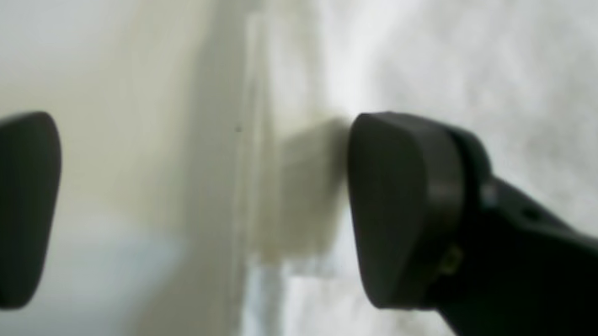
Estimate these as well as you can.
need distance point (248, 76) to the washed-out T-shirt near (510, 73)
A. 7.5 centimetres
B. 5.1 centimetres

A

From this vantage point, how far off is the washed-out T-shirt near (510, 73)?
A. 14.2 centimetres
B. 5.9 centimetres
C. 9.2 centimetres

A

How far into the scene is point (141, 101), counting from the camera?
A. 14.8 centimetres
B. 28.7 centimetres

A

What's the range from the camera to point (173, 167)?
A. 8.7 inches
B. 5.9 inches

B

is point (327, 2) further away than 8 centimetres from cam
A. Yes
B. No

A

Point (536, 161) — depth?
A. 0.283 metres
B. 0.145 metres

B

